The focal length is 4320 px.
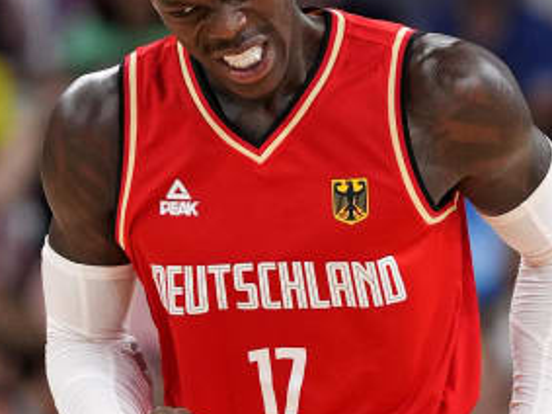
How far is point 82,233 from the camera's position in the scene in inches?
306

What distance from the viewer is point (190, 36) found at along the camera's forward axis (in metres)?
7.17

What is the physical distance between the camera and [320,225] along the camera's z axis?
737 cm

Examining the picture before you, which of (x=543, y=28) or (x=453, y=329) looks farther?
(x=543, y=28)

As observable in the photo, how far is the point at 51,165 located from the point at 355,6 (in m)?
10.1

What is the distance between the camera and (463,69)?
735 centimetres

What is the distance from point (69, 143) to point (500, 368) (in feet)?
26.7

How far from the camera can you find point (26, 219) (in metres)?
17.9

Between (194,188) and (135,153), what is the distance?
5.7 inches

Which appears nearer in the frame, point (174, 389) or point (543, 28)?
point (174, 389)

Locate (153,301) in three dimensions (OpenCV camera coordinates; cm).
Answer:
(-22, 17, 780)

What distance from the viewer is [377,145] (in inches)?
290

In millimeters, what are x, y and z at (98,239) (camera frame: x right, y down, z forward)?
(-320, 58, 7776)

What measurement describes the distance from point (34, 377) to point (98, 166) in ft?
27.4

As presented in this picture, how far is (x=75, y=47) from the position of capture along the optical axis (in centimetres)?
1802

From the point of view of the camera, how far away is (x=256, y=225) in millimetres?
7423

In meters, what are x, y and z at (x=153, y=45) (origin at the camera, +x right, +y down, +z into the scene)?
(-0.23, -0.30, 7.96)

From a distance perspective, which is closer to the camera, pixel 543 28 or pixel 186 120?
pixel 186 120

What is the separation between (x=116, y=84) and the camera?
7.70 metres

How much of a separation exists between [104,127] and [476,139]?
0.70m

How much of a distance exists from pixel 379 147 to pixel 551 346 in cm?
68
